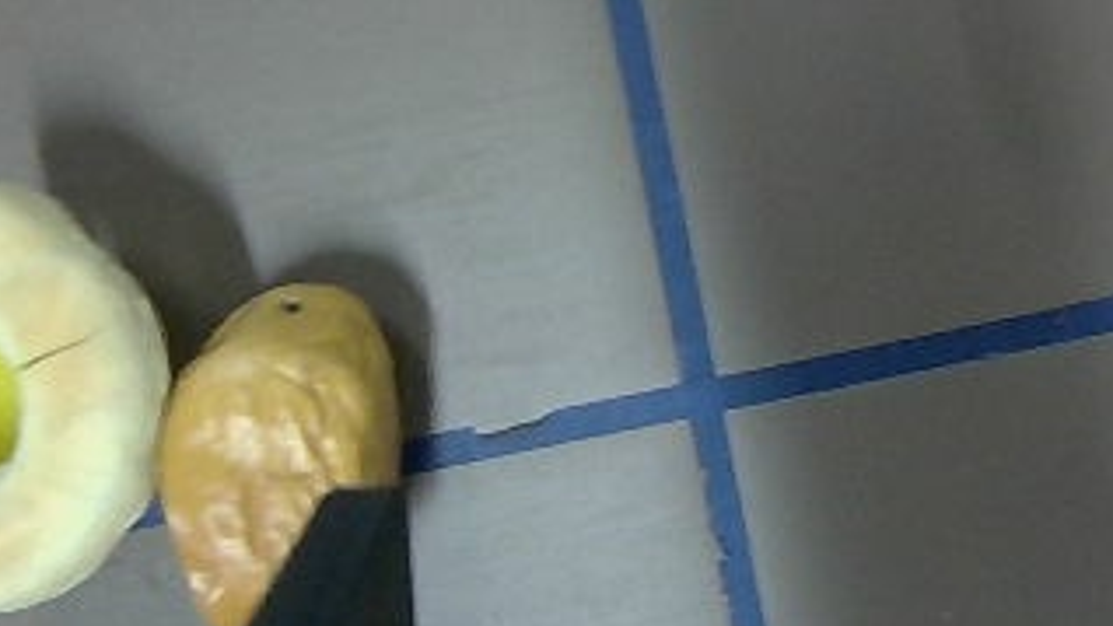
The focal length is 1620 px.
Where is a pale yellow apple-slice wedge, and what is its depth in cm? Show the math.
Location: (5, 536)
Edges: (8, 609), (65, 211)
Apparent size = sqrt((65 - 8)**2 + (609 - 211)**2) = 402 px
True size ~ 9.5 cm
Depth = focal length * true size / apparent size = 1620 * 9.5 / 402 = 38.3 cm
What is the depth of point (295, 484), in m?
0.385
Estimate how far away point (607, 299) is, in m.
0.436
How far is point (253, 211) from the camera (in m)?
0.433
